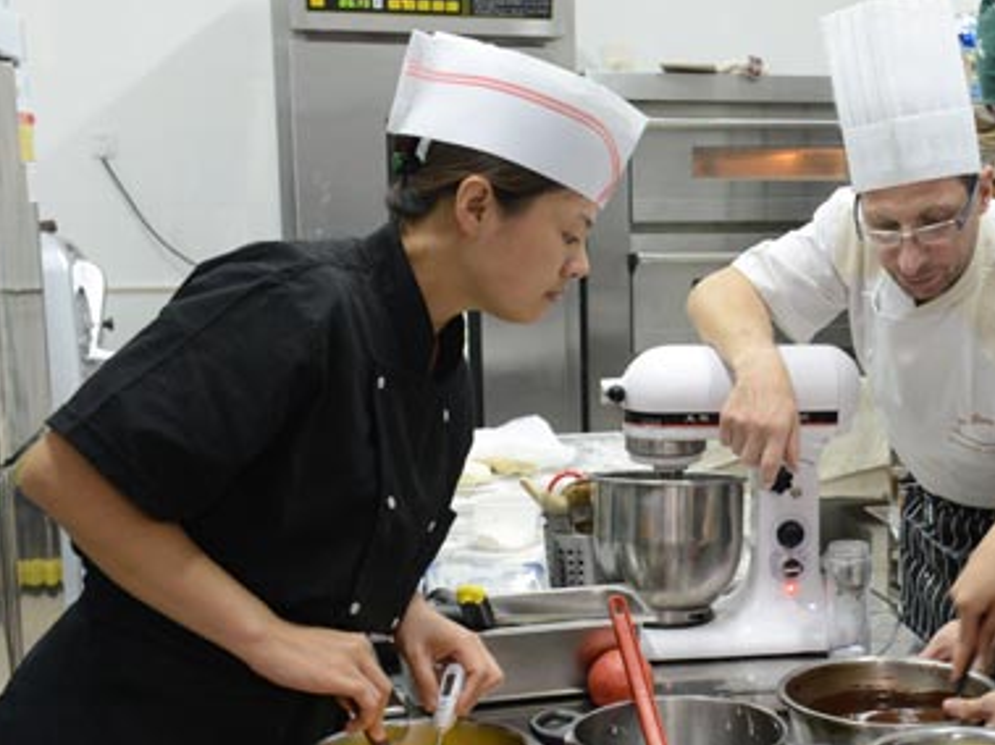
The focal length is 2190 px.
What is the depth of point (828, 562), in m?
2.689
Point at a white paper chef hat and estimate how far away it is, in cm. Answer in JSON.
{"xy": [515, 111], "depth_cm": 227.0}
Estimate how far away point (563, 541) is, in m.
3.036
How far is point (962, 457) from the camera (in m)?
3.068
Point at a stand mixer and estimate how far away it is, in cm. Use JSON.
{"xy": [778, 510], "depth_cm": 272.8}
